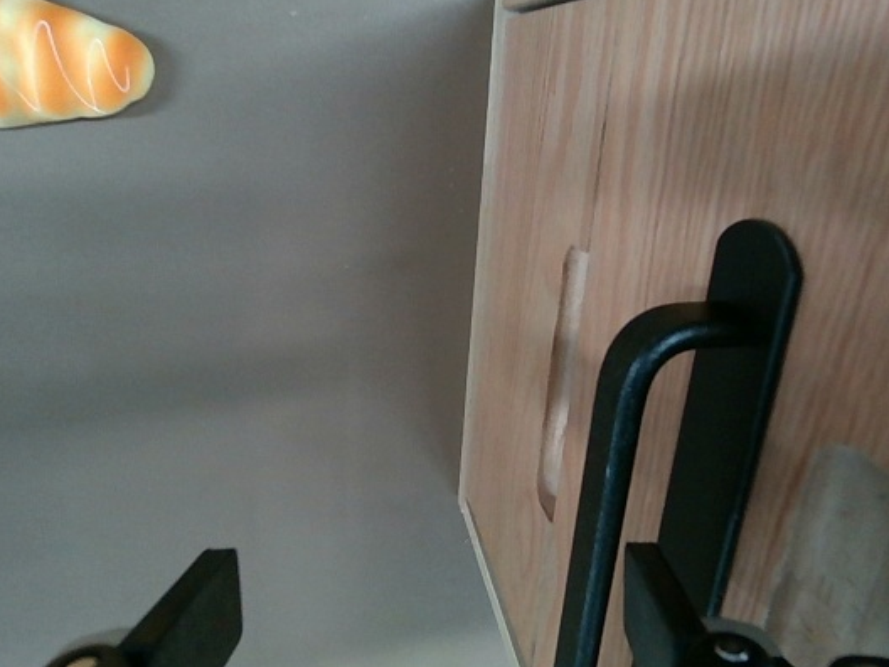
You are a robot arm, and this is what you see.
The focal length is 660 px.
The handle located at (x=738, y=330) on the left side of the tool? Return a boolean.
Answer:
false
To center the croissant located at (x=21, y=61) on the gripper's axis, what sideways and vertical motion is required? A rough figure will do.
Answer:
Shift 19 centimeters left and 14 centimeters up.
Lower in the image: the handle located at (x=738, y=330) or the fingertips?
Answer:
The fingertips are lower in the image.
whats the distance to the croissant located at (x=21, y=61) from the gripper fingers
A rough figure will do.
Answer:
28 centimeters away.
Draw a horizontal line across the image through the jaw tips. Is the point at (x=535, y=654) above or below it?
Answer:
In the image, the point at (x=535, y=654) is below the jaw tips.
